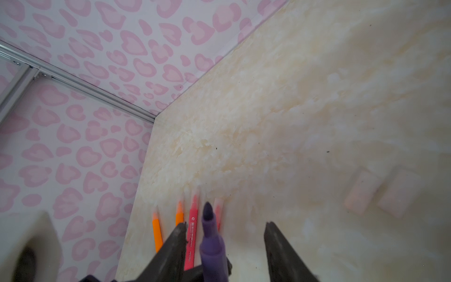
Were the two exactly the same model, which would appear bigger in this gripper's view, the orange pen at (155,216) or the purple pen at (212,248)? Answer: the purple pen
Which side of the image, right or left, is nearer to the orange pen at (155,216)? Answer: left
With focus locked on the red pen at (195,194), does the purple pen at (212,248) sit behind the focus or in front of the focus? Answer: in front of the focus
